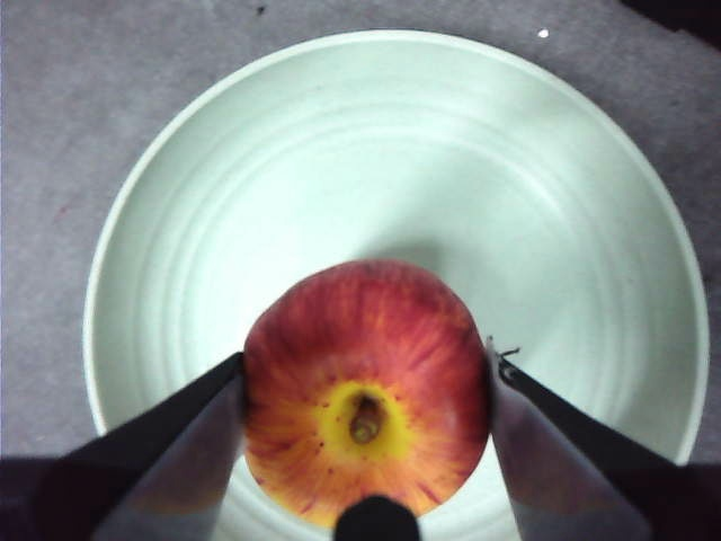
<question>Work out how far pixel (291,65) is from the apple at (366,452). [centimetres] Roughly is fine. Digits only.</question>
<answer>13</answer>
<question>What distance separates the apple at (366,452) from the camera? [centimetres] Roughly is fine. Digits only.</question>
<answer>12</answer>
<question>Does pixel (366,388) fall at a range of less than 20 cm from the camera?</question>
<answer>yes</answer>
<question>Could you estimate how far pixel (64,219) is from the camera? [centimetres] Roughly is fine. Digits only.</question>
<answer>20</answer>
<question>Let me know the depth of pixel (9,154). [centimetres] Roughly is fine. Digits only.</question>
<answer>20</answer>
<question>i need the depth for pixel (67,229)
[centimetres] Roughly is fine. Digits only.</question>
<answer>20</answer>
